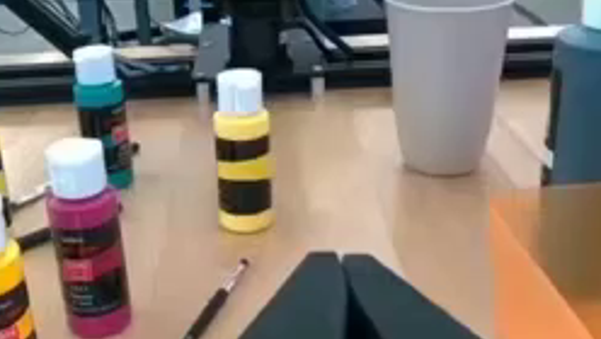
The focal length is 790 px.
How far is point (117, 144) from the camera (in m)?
0.553
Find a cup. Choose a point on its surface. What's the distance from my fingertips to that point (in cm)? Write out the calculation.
Where the fingertips would meet: pixel (349, 288), depth ≈ 10.9 cm
Cup: pixel (451, 18), depth ≈ 49.9 cm
Forward = object depth - fingertip depth = 49.9 - 10.9 = 39.0 cm
Right of the fingertips ≈ 10.3 cm
Down from the fingertips ≈ -10.5 cm
Total distance = sqrt(forward^2 + right^2 + down^2) = sqrt(39.0^2 + 10.3^2 + (-10.5)^2) = 41.7 cm
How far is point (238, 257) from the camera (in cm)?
47.1
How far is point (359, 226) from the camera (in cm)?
50.0
